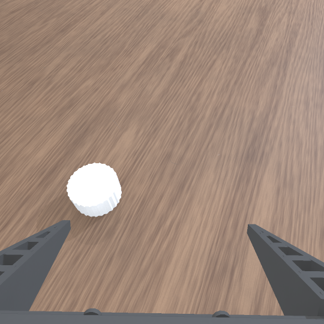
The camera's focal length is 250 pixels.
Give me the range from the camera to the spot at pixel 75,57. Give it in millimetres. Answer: 298 millimetres, roughly.
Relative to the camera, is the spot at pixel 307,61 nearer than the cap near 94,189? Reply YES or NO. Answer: NO
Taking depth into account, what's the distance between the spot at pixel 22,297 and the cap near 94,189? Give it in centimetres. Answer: That's roughly 8.9 centimetres.
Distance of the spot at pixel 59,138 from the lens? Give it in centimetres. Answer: Somewhere near 22.3 centimetres.
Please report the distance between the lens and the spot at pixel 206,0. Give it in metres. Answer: About 0.372 metres from the camera.
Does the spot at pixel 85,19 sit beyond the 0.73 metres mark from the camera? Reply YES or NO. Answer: NO
